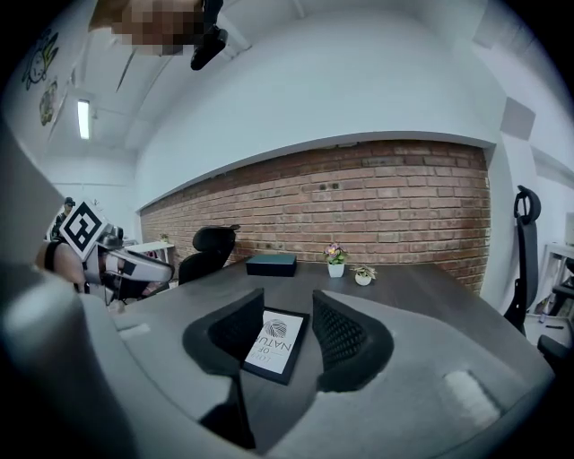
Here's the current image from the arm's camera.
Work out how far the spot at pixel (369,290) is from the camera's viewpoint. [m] 0.429 m
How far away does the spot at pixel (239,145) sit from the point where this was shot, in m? 0.784 m
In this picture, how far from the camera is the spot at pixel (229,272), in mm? 687 mm
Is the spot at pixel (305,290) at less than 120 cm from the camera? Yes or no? yes
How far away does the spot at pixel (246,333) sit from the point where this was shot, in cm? 7.1 cm
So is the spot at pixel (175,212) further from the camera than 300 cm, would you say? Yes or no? no
